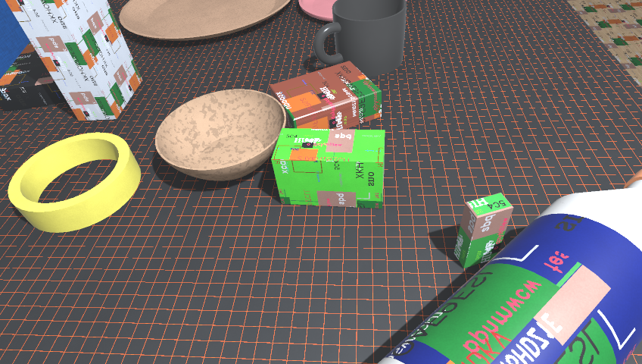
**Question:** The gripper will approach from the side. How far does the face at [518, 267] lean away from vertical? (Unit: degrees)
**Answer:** 60

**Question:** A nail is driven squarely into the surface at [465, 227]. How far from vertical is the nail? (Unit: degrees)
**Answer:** 90

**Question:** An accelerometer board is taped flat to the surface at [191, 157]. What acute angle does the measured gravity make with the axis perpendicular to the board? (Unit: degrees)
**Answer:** 46

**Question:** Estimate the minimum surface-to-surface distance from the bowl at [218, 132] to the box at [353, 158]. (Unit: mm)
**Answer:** 5

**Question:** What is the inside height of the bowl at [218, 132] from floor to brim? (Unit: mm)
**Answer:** 33

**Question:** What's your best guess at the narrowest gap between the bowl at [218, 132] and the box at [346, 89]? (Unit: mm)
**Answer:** 6

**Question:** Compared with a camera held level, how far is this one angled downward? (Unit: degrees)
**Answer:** 44

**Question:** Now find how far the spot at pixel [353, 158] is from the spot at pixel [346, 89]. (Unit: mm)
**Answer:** 114

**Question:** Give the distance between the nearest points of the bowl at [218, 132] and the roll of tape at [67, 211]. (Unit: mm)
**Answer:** 28

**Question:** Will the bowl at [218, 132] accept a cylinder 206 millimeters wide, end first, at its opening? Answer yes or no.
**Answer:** no

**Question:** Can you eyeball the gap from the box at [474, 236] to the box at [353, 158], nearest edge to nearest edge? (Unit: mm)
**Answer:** 60

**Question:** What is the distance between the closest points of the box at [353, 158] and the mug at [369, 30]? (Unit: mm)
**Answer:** 143

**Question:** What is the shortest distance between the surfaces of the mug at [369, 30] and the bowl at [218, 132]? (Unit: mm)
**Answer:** 87

